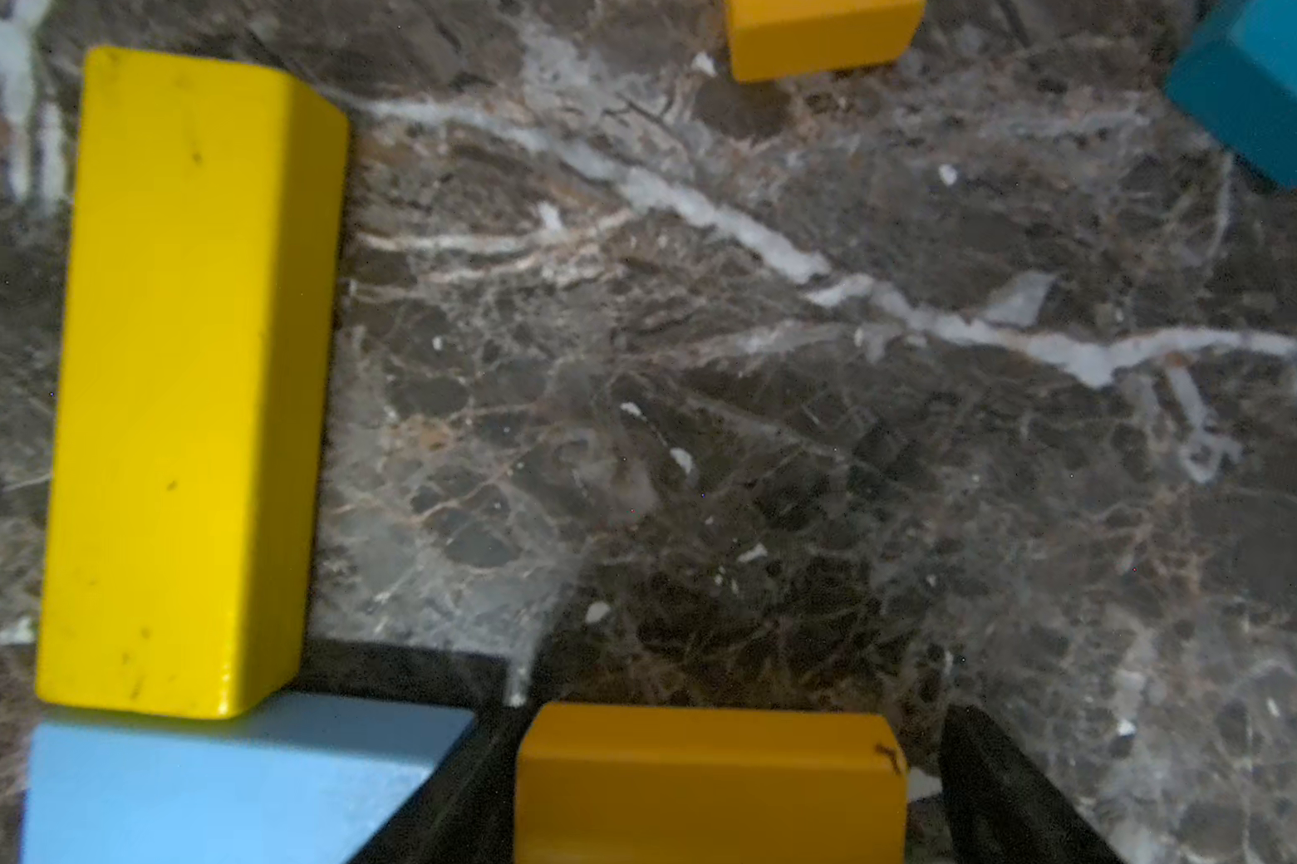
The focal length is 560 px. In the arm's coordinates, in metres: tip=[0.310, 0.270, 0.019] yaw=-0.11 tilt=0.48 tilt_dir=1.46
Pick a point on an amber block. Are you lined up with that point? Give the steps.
Amber block: at (711, 797)
Spot straight below the gripper: (734, 731)
Offset right in the picture ~ -0.004 m
Offset up in the picture ~ -0.001 m
Picture right, in the arm's axes = (cos(yaw), sin(yaw)) = (cos(-0.11), sin(-0.11)) = (0.994, -0.110)
Picture up, in the arm's axes = (-sin(yaw), cos(yaw)) = (0.110, 0.994)
Move = offset right * picture right + offset up * picture up = -0.004 * (0.994, -0.110) + (-0.001) * (0.110, 0.994) = (-0.004, -0.001) m
Goal = tip + move = (0.310, 0.270) + (-0.004, -0.001) = (0.306, 0.269) m
Distance to move = sqrt((-0.004)**2 + (-0.001)**2) = 0.004 m
Lined up (within 0.02 m)? 0.004 < 0.02, so yes
